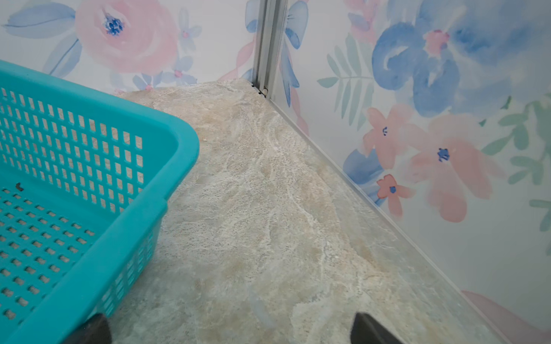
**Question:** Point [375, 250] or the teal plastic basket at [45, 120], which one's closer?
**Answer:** teal plastic basket at [45, 120]

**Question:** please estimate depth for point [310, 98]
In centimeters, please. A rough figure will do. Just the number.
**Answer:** 42

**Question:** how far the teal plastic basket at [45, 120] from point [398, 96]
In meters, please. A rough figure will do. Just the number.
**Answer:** 0.34

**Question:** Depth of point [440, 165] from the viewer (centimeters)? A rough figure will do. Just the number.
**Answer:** 28

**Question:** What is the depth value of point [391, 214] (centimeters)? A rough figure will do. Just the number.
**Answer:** 33

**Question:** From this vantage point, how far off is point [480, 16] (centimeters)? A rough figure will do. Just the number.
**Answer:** 24

